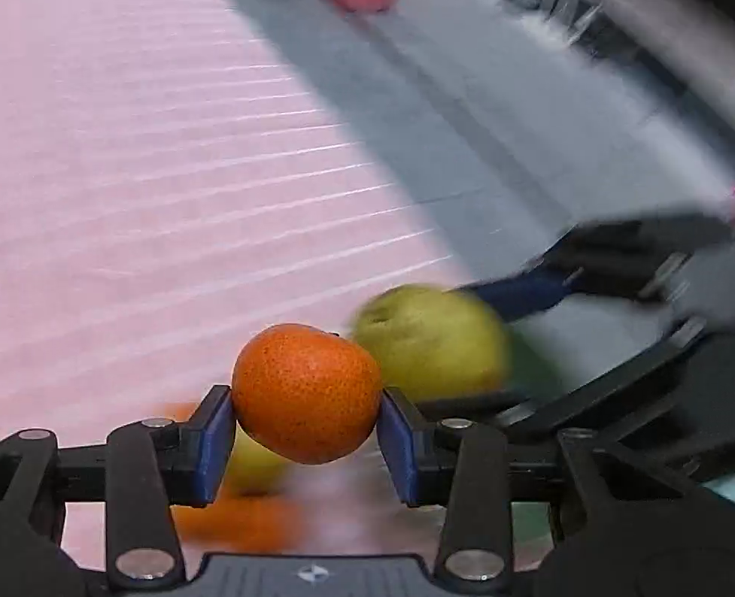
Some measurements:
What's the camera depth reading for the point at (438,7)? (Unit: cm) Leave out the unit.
185

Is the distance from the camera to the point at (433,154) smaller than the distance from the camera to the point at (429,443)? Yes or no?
no

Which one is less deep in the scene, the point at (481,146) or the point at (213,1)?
point at (213,1)

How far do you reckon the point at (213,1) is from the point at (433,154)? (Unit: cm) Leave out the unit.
79

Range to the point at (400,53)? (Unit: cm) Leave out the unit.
184

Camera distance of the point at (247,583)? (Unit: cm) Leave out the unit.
6

